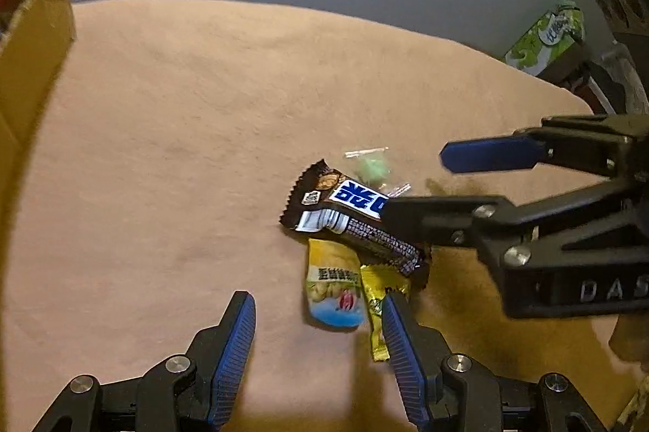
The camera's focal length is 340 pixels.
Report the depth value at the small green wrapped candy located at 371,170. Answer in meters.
Around 0.190 m.

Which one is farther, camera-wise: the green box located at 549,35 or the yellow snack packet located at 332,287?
The green box is more distant.

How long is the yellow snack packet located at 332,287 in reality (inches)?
It measures roughly 1.7 in.

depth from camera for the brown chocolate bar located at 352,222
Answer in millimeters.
Maybe 156 mm.

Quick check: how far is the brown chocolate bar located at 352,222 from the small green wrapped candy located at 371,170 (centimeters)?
4.7 cm or so.

